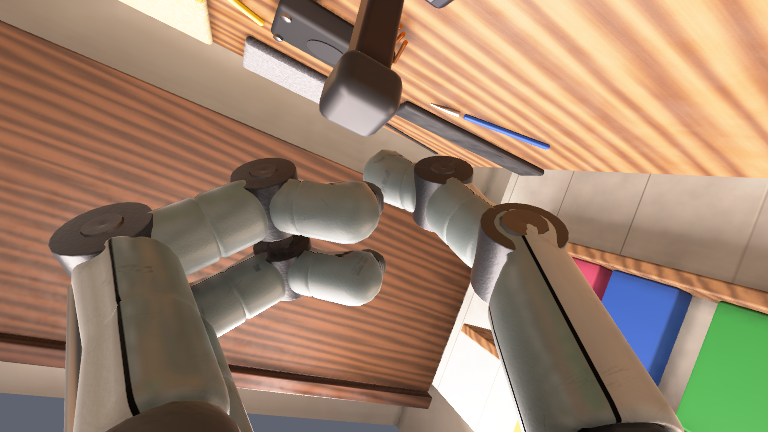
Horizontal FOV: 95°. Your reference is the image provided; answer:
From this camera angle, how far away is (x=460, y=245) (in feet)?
0.304

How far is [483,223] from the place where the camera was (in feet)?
0.278

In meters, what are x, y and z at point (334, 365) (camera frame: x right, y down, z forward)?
(-0.245, 0.739, 1.744)

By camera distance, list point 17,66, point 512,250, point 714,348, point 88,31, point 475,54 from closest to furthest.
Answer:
point 512,250
point 475,54
point 714,348
point 17,66
point 88,31

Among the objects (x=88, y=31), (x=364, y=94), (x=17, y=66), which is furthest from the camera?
(x=88, y=31)

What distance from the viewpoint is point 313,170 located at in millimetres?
1558

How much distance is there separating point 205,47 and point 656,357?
2.044 m

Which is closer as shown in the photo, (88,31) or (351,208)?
(351,208)

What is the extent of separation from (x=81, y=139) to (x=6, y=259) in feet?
1.553

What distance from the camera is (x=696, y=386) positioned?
0.835 m

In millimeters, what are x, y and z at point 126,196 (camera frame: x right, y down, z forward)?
(-950, -72, 1303)

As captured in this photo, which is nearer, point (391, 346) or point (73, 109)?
point (73, 109)

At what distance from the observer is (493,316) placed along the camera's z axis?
7.3 cm

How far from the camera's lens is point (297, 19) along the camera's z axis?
0.489 m

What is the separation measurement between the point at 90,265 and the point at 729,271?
1343mm

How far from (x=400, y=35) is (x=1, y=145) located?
1.444 m

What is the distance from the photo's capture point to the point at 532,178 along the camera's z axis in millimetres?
1677

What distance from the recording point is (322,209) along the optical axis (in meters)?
0.080

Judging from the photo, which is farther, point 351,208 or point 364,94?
point 364,94

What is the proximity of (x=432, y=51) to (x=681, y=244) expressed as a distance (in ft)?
3.473

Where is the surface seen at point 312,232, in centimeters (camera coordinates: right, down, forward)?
(-1.7, 0.4, 8.4)

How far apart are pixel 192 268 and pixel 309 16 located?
19.89 inches

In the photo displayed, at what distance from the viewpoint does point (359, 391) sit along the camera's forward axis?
1.765 meters
